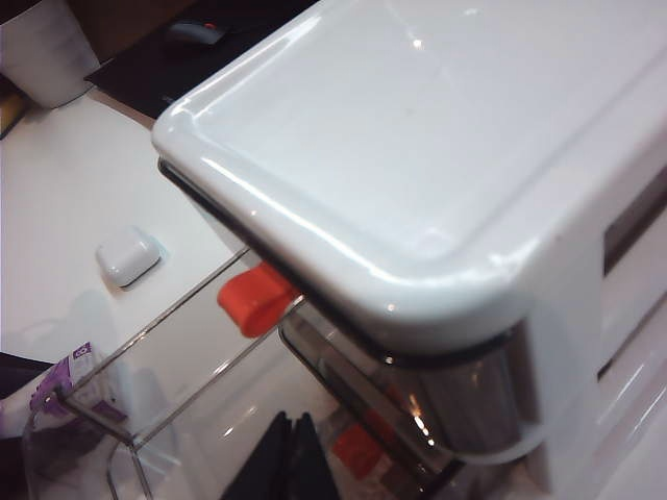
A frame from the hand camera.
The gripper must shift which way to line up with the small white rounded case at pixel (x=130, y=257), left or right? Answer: Left
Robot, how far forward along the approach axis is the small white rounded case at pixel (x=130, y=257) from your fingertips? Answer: About 24.5 centimeters
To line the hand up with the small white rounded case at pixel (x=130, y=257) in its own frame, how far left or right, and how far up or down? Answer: Left 15.8 centimeters, down 11.7 centimeters
